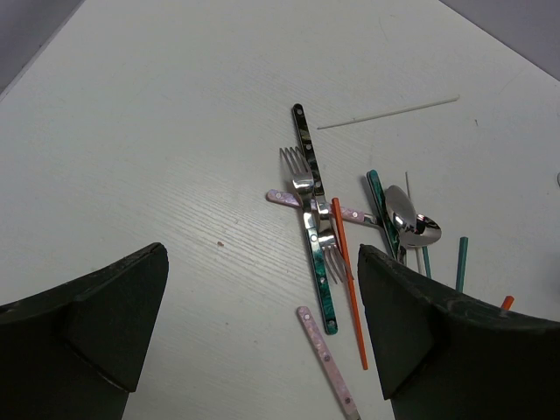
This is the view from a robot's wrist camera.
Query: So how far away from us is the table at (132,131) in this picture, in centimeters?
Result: Roughly 35.3 cm from the viewpoint.
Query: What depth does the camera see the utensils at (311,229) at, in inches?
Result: The utensils at (311,229) sits about 14.6 in away.
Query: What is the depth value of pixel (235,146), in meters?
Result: Roughly 0.380 m from the viewpoint.
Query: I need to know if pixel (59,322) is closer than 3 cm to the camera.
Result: No.
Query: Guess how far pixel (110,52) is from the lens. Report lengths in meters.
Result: The depth is 0.365 m.
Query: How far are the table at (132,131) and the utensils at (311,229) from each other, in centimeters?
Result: The distance is about 21.4 cm.
